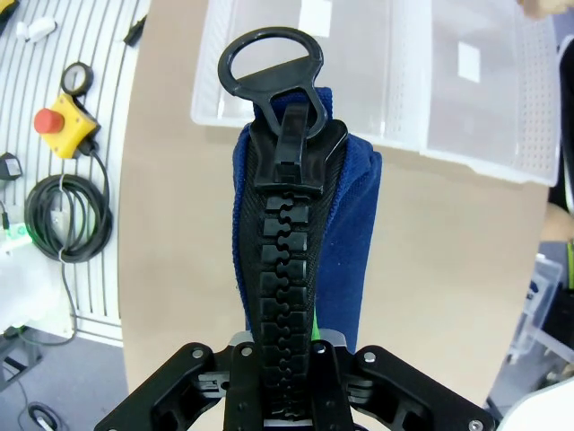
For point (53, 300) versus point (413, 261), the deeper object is point (53, 300).
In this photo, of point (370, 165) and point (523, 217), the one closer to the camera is point (370, 165).
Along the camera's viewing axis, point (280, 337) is 88 millimetres out.
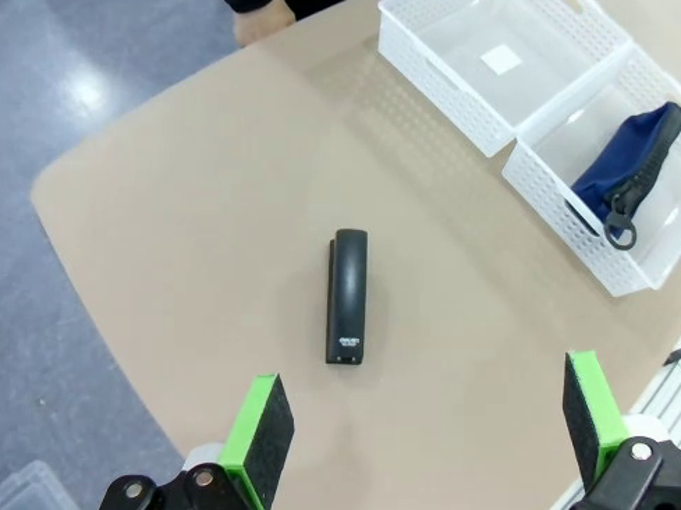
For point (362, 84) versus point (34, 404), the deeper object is point (34, 404).
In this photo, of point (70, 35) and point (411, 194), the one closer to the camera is point (411, 194).
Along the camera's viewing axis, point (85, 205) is 477 millimetres out.
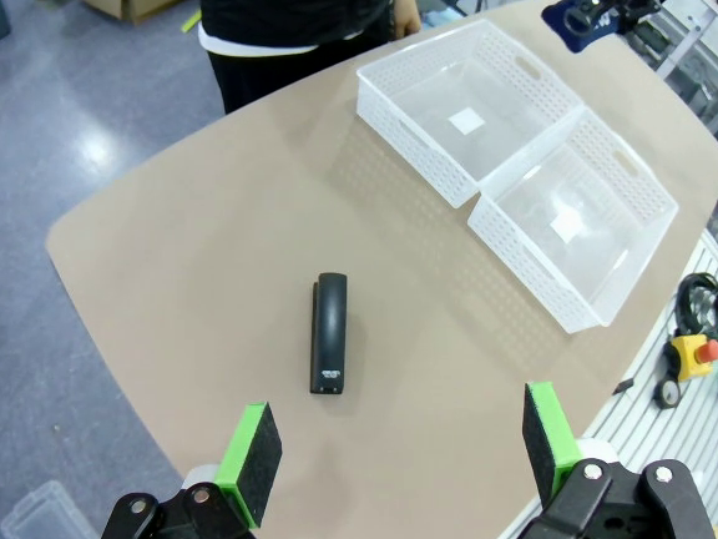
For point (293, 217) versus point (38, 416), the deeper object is point (38, 416).
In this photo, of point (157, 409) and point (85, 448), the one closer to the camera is point (157, 409).
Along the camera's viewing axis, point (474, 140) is 619 millimetres out.
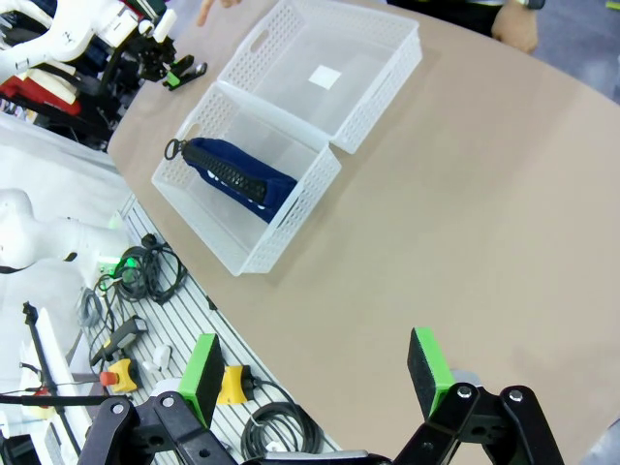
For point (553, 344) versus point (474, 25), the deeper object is point (474, 25).
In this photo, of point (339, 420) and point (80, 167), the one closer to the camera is point (339, 420).
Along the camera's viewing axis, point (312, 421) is 561 millimetres out.
